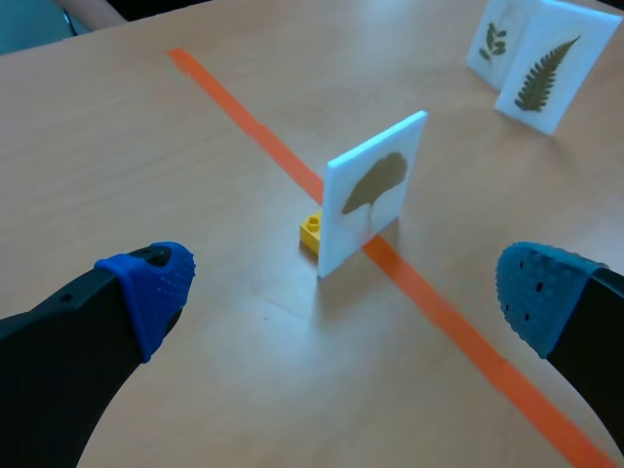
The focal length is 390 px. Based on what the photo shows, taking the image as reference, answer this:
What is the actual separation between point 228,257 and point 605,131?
1.291 feet

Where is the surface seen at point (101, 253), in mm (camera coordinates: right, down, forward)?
(-159, 9, 283)

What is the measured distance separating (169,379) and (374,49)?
16.67 inches

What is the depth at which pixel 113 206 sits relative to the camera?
309mm

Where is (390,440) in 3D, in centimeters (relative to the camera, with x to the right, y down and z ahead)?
(4.3, 11.3, 21.7)

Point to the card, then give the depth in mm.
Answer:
(375, 193), 254 mm

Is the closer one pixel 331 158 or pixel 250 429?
pixel 250 429

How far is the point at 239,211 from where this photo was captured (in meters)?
0.310

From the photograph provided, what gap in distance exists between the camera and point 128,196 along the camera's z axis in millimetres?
316

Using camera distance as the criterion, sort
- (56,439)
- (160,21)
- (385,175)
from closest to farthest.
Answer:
(56,439), (385,175), (160,21)

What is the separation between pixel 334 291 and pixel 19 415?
219 mm

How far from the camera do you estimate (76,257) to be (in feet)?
0.922

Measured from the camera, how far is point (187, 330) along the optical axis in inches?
9.91

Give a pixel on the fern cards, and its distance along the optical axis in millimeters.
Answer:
[544, 73], 355 millimeters

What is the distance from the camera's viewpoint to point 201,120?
373 millimetres

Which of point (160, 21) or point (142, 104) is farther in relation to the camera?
point (160, 21)

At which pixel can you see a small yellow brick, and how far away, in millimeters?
(312,234), 274 millimeters

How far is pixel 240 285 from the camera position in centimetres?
27.2

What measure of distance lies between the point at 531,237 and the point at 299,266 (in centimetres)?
18.7

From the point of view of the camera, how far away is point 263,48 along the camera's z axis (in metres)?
0.452
